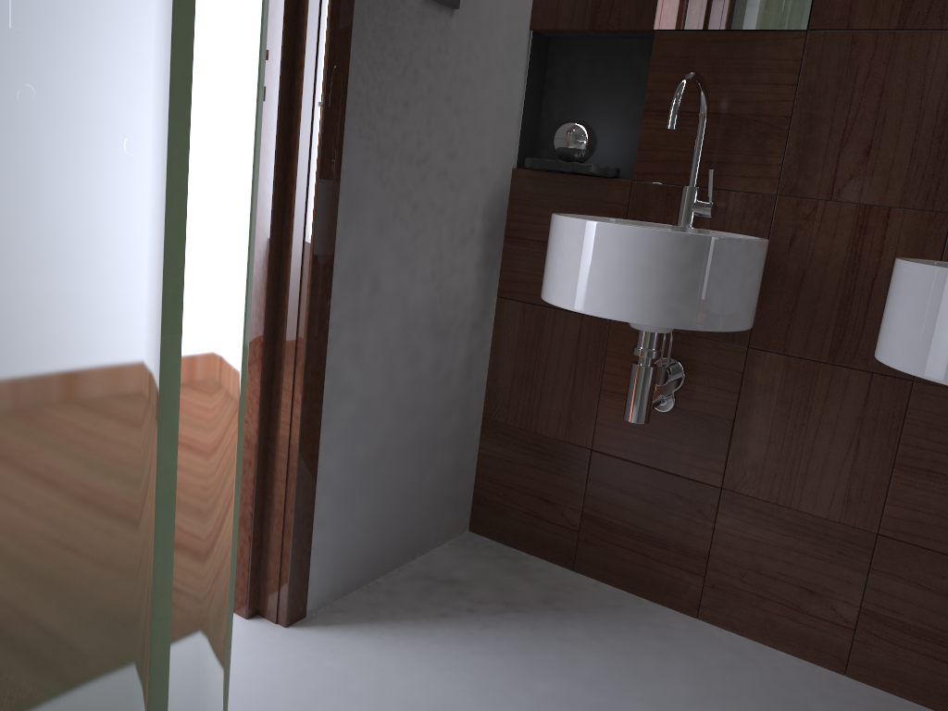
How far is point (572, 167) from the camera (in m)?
1.900
